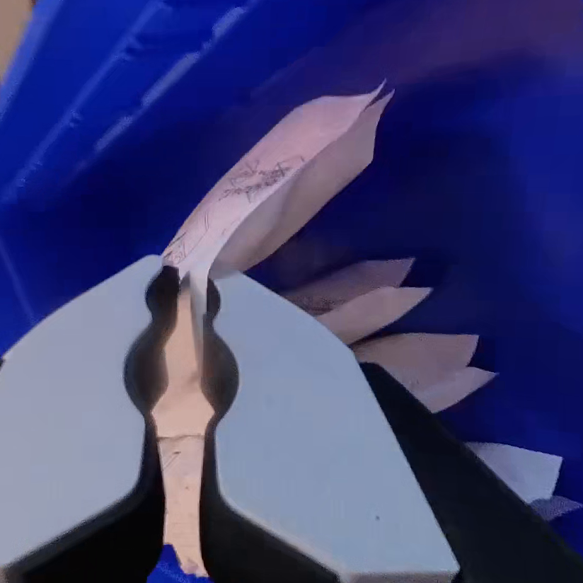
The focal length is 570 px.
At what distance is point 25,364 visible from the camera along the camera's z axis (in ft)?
0.283

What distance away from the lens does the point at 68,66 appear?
15.0 centimetres

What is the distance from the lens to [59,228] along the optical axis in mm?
308

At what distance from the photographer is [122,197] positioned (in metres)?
0.322

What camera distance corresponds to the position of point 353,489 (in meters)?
0.075

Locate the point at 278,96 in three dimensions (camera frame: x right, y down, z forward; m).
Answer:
(-0.007, -0.074, 0.223)

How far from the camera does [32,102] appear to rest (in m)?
0.163

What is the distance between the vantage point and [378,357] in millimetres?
207

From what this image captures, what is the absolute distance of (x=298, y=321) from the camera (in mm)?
106

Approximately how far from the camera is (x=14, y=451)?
7.1cm
